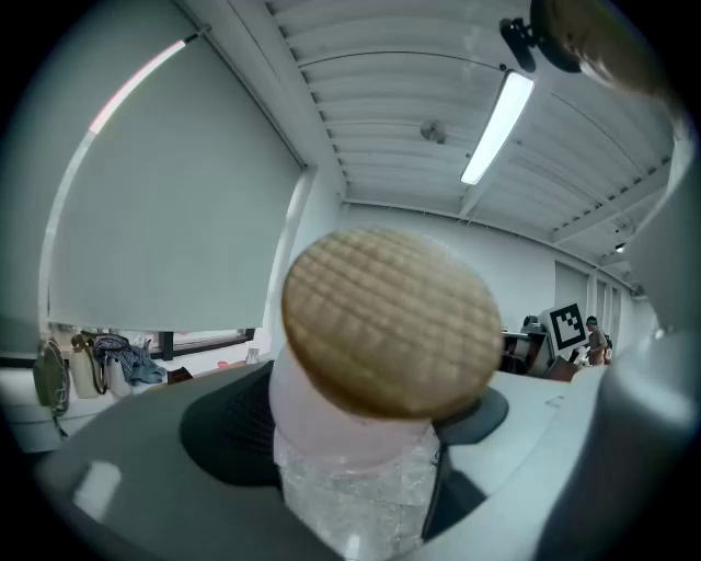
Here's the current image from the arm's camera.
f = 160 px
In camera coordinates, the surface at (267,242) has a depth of 5.0 ft.
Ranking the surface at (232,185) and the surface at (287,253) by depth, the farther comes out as the surface at (287,253).
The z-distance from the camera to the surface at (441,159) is 5.0 ft.
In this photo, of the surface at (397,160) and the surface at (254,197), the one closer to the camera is the surface at (254,197).
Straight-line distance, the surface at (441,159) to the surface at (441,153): 0.3 ft.
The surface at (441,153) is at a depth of 4.8 ft.
